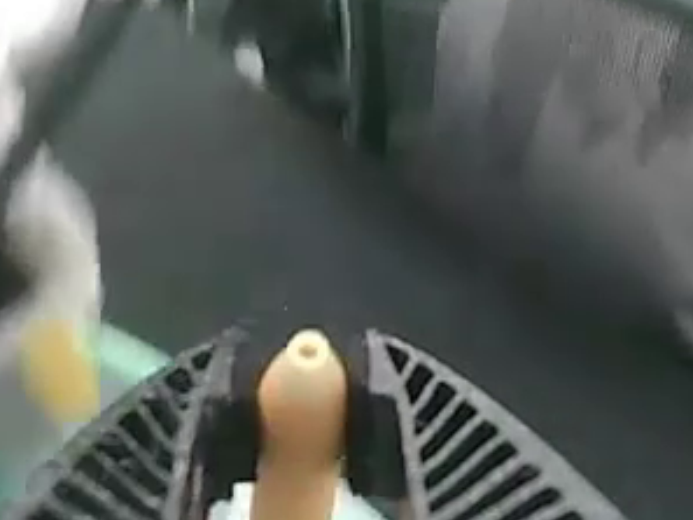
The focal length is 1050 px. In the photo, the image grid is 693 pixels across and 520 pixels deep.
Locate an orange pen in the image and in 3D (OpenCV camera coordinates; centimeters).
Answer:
[290, 479], at (-0.7, 2.7, 12.9)

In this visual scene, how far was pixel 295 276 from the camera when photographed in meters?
0.471

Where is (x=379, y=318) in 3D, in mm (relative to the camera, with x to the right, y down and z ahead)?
(14, 25, 458)

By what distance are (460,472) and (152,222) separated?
38.9 centimetres

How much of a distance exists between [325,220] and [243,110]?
0.110 metres

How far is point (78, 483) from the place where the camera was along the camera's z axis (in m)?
0.102

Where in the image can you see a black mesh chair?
[677, 120]

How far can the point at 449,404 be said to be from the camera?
11.6cm

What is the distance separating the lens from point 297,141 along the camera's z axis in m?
0.578

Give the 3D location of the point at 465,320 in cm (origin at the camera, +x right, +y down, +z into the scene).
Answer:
(5.4, 2.7, 47.2)

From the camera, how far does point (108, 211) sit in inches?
18.85

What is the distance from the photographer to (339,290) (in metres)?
0.470

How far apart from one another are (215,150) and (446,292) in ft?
0.486

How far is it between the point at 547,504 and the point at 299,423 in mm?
34

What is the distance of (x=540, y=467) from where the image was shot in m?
0.103

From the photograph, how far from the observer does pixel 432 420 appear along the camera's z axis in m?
0.120
